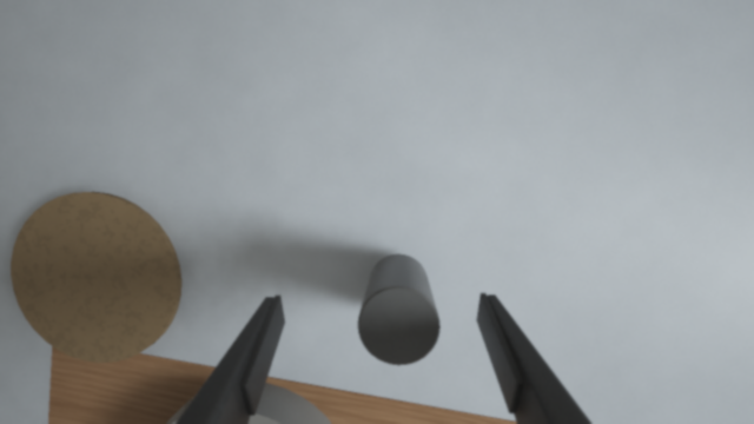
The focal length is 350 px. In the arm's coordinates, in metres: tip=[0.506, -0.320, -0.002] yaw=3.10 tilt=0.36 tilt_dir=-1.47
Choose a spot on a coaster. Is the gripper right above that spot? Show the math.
Coaster: pixel (96, 276)
Going straight down, the gripper lands at: (384, 279)
Error right in the picture ≈ -0.156 m
Error up in the picture ≈ 0.003 m
Picture right, in the arm's axes = (cos(yaw), sin(yaw)) = (cos(3.10), sin(3.10)) = (-0.999, 0.042)
Picture up, in the arm's axes = (-sin(yaw), cos(yaw)) = (-0.042, -0.999)
Move = error right × picture right + error up × picture up = -0.156 × (-0.999, 0.042) + 0.003 × (-0.042, -0.999) = (0.156, -0.010) m
New position = tip + move = (0.506, -0.320) + (0.156, -0.010) = (0.662, -0.330) m
Length of the move = √(0.156² + (-0.010)²) = 0.156 m
Lined up (within 0.02 m)? 0.156 ≥ 0.02, so no
